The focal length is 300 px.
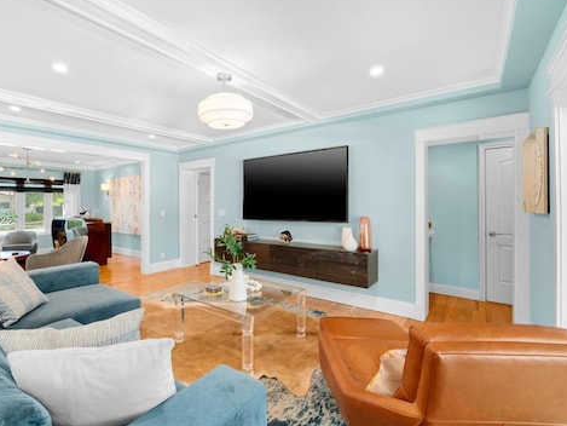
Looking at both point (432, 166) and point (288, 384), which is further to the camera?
point (432, 166)

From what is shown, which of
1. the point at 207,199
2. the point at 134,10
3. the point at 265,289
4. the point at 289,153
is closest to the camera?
the point at 134,10

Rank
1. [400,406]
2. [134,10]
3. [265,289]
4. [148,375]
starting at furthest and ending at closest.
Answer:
[265,289]
[134,10]
[400,406]
[148,375]

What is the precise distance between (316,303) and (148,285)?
262cm

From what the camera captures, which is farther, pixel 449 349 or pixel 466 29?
pixel 466 29

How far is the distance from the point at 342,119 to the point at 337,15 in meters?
1.98

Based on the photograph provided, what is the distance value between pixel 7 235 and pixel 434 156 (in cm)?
725

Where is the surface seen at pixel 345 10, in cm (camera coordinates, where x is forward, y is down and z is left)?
(197, -124, -35)

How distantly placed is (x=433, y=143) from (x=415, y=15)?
1829mm

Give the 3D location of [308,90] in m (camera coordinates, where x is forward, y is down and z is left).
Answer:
(3.16, -1.23, -0.22)

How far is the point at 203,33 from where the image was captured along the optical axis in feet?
6.78

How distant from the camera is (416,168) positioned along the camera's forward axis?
140 inches

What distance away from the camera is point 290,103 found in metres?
3.38

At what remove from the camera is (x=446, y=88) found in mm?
3224

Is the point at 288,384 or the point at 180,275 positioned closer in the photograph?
the point at 288,384

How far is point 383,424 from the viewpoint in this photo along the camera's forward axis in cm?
114

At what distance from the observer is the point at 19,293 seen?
2.03 meters

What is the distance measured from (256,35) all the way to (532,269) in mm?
2962

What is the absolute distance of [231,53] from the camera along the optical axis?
2.36m

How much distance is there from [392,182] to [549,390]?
2.91 m

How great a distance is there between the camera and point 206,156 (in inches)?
217

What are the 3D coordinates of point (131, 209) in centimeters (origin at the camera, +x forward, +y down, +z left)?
(681, -7, 366)

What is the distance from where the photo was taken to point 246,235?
15.2 feet
